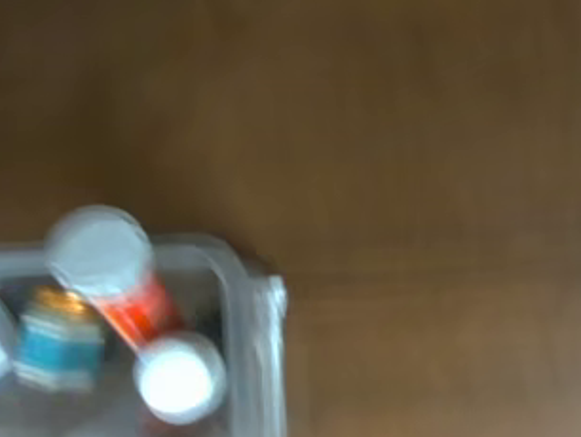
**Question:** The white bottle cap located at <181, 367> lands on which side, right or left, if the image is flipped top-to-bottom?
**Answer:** left

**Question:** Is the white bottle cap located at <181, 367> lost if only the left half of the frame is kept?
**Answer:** no

